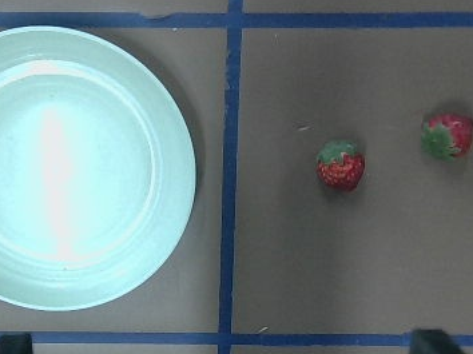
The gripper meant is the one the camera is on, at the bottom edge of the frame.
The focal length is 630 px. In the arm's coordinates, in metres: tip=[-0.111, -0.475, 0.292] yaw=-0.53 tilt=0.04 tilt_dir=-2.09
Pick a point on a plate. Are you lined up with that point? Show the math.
Plate: pixel (50, 154)
Going straight down, the gripper lands at: (199, 145)
Error right in the image ≈ -0.106 m
Error up in the image ≈ -0.004 m
Image right, in the arm's axes = (cos(yaw), sin(yaw)) = (cos(-0.53), sin(-0.53)) = (0.863, -0.506)
Image up, in the arm's axes = (-sin(yaw), cos(yaw)) = (0.506, 0.863)
Move = error right × image right + error up × image up = -0.106 × (0.863, -0.506) + (-0.004) × (0.506, 0.863) = (-0.094, 0.050) m
Goal = tip + move = (-0.111, -0.475) + (-0.094, 0.050) = (-0.205, -0.425) m
Length of the move = √((-0.094)² + 0.050²) = 0.106 m
Lined up (within 0.02 m)? 0.106 ≥ 0.02, so no
